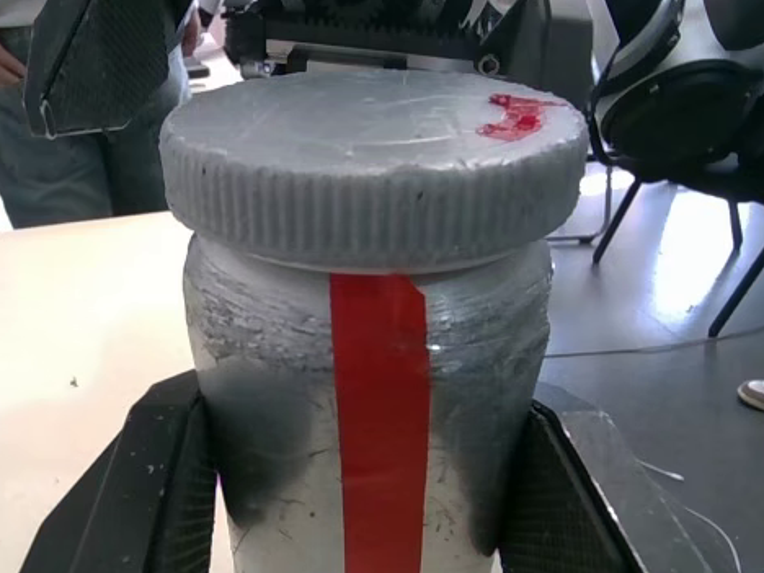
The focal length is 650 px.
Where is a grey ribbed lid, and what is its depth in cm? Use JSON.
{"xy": [346, 170], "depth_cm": 5.7}
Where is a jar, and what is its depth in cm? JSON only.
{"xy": [373, 211], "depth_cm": 5.8}
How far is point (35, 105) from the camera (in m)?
0.099
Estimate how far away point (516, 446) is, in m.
0.079
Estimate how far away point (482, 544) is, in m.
0.084
